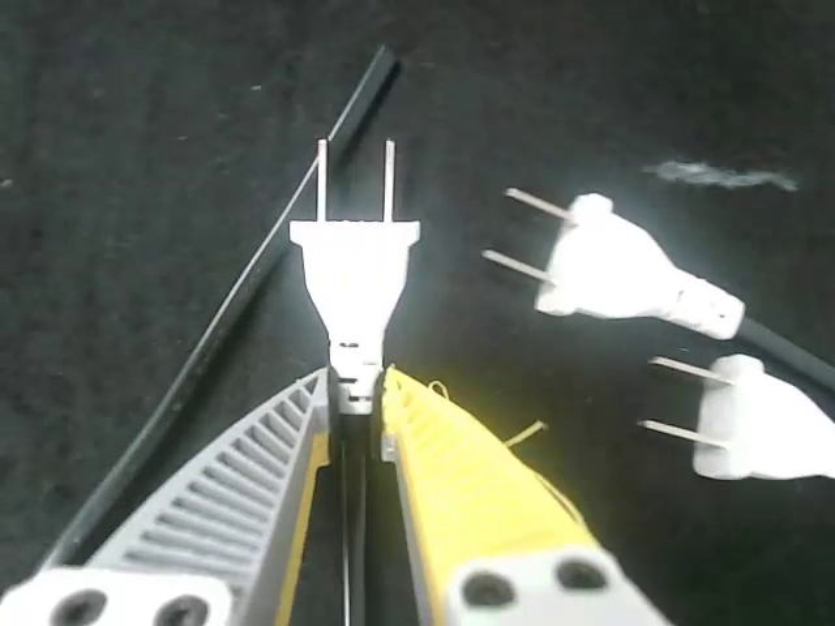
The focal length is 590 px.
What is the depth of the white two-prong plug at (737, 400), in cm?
10.5
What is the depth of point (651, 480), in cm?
10.9
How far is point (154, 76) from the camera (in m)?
0.105
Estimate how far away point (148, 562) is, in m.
0.078
